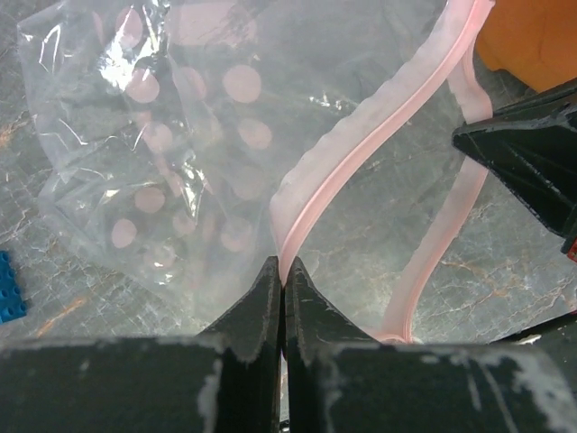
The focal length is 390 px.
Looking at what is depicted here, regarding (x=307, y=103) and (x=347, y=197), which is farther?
(x=347, y=197)

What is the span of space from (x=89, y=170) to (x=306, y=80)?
0.683ft

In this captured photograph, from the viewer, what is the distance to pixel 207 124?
32.6 centimetres

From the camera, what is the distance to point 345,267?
0.36m

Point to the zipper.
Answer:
(370,117)

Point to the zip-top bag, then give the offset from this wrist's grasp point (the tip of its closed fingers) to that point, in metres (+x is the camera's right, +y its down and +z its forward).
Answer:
(162, 135), offset (-0.105, -0.088, 0.182)

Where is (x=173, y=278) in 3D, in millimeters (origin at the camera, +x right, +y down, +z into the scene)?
(-105, 56, 354)

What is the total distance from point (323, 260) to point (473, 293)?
0.484 ft

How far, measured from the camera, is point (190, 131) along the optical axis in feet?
1.07

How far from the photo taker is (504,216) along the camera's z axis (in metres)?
0.37

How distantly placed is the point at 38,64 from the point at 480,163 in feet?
1.26

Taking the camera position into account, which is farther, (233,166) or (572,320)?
(572,320)

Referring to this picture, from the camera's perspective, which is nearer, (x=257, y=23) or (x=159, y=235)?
(x=257, y=23)

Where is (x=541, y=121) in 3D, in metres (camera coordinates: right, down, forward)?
(0.105, -0.040, 0.161)

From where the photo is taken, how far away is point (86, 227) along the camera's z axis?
35.2 centimetres

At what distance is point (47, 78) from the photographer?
34.8 centimetres

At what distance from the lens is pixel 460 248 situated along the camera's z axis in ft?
1.22

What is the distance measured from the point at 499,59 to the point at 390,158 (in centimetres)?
13.3

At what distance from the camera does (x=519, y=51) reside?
33.0cm
